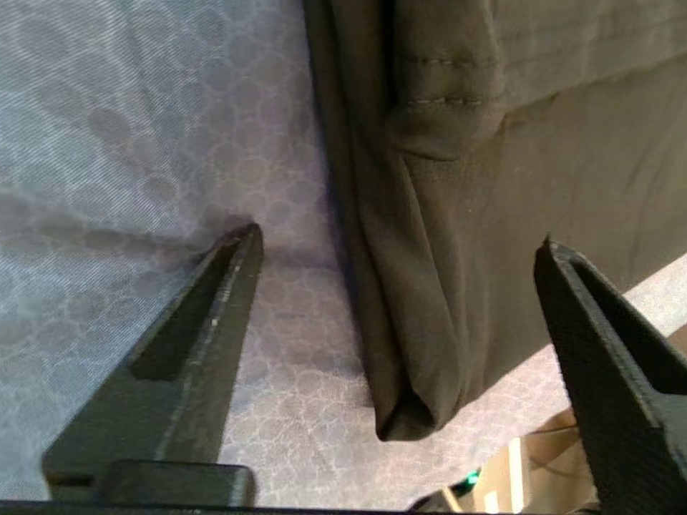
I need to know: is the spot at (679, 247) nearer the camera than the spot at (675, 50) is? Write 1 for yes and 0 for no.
0
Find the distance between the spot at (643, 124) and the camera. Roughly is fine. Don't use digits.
seven inches
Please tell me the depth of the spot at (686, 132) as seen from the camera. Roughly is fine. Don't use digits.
eight inches
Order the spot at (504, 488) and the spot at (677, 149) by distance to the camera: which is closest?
the spot at (677, 149)
